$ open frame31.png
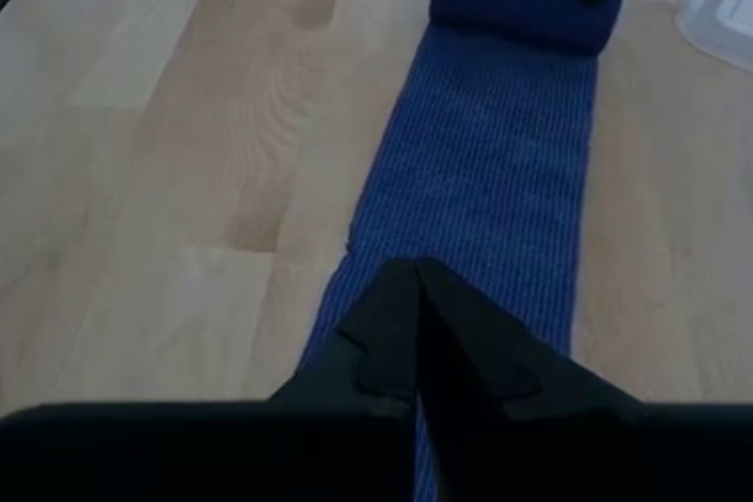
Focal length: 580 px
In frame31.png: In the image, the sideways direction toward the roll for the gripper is right.
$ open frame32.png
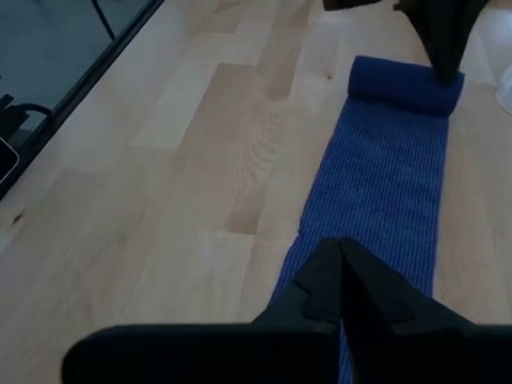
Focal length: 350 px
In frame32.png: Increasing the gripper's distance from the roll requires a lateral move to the left.
